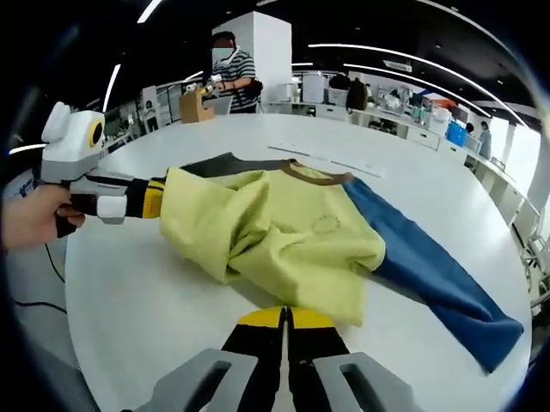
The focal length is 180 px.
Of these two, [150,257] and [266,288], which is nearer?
[266,288]

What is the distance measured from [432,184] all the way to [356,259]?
352mm

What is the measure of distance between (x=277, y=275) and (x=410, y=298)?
0.448 feet

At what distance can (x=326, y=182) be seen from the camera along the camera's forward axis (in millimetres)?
288

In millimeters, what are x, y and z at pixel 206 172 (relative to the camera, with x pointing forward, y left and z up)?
(324, 147, 98)

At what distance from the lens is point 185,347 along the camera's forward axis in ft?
0.360

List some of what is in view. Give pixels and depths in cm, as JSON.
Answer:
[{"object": "yellow-green sweatshirt", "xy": [292, 227], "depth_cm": 20.6}, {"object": "white table", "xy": [155, 318], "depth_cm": 12.7}, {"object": "striped shirt", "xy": [232, 73], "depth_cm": 107.0}, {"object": "thin pale strip", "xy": [314, 159], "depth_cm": 38.3}]

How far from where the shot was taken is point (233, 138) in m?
0.542

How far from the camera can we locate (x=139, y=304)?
5.35 inches

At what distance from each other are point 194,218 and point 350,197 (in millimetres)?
210

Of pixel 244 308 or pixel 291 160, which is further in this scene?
pixel 291 160

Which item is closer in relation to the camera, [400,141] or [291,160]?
[291,160]

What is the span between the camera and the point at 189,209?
5.86 inches

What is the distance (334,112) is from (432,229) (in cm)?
218.4

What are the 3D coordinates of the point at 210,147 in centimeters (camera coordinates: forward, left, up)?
(49.6, 22.2, 23.4)

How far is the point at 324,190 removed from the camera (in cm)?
27.1

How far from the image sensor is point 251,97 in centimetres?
125.5

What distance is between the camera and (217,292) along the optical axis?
15.5 centimetres
